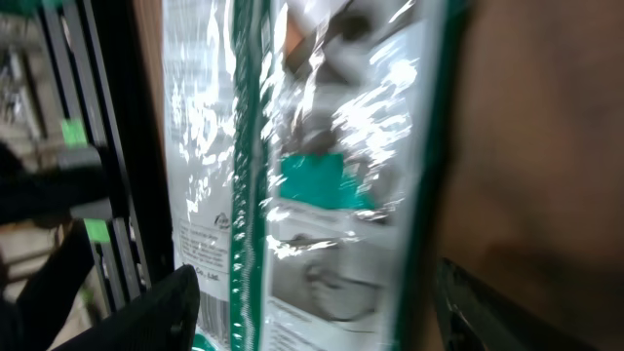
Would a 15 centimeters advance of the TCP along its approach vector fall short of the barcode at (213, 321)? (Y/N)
N
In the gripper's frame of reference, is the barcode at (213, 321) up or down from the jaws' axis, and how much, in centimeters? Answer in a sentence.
The vertical component of the barcode at (213, 321)'s offset from the gripper axis, in the wrist image, is 9.1 centimeters down.
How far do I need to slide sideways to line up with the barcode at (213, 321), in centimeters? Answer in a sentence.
The lateral move that lines the hand up with the barcode at (213, 321) is 5.9 centimeters left.
